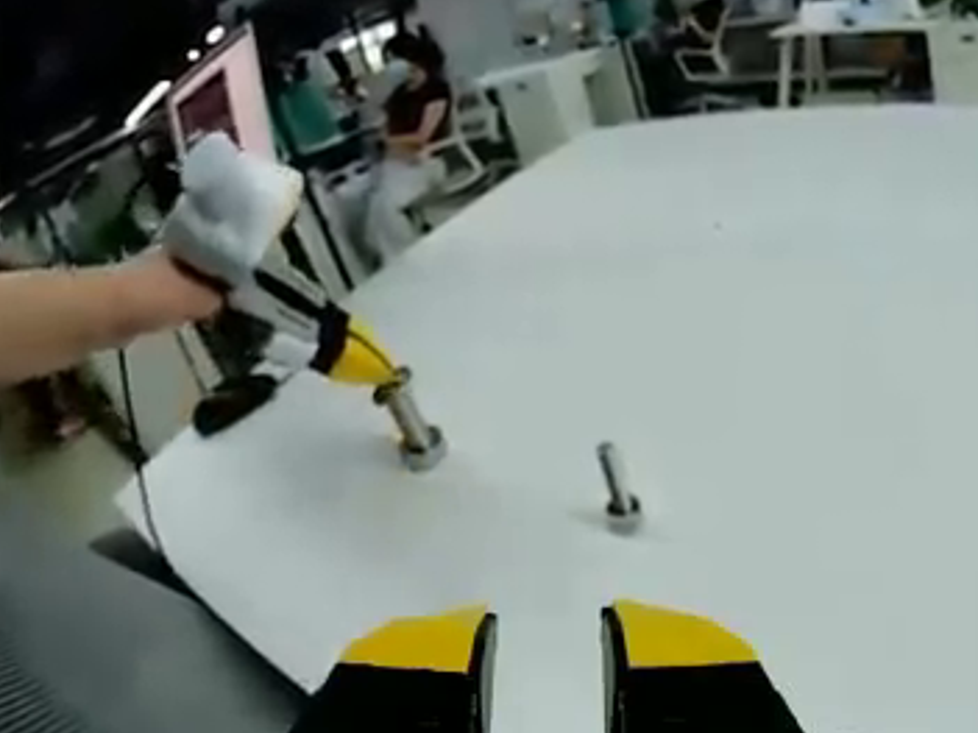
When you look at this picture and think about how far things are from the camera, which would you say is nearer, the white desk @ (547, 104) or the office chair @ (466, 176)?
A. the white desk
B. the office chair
B
